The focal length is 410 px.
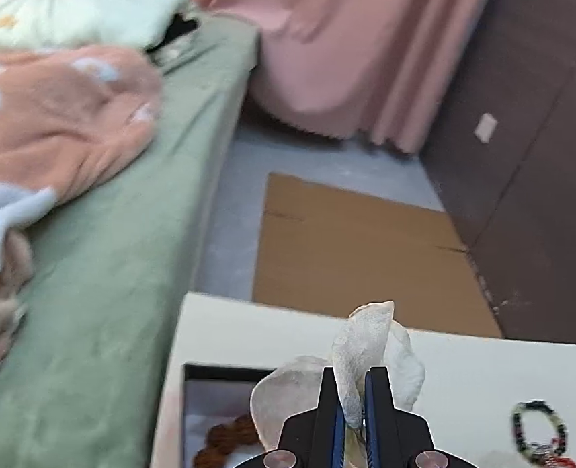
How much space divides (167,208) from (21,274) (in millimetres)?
177

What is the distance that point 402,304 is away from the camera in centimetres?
104.0

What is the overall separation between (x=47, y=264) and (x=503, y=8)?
1.645 m

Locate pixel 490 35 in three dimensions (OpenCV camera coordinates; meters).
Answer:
(0.745, -0.791, 1.331)

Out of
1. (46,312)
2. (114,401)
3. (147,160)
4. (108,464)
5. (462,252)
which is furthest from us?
(462,252)

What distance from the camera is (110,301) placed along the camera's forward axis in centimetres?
30.8

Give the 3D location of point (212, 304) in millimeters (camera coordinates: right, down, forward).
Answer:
(-61, 56, 327)

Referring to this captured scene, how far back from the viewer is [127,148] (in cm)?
46.2

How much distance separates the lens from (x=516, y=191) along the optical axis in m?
1.077

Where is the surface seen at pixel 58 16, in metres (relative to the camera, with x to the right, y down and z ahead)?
(-0.461, -0.427, 0.637)

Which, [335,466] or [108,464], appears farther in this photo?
[108,464]

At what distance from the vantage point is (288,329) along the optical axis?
32.5 cm

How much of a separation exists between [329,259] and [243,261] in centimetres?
24.0

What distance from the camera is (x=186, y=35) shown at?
2.747 ft

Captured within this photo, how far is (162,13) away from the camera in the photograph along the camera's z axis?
73.4 cm

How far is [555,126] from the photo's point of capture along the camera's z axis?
3.061 ft

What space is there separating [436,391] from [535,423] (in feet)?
0.339

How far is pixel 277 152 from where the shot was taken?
154.0 cm

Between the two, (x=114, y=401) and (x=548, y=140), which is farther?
(x=548, y=140)

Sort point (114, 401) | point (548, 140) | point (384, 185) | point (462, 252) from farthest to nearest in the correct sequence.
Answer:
1. point (384, 185)
2. point (462, 252)
3. point (548, 140)
4. point (114, 401)

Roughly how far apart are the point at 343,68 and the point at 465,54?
559mm

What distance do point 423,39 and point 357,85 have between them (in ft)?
1.047

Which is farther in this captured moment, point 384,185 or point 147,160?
point 384,185
